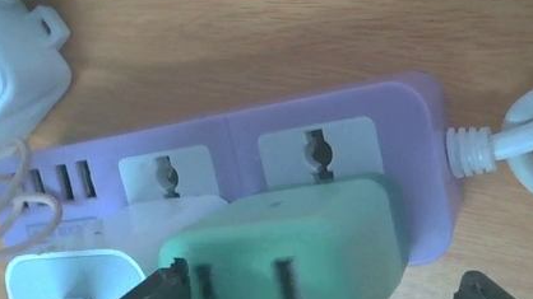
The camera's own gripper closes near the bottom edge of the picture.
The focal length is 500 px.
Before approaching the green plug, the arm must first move 5 mm to the left and 11 mm up.
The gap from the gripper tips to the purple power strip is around 104 mm.
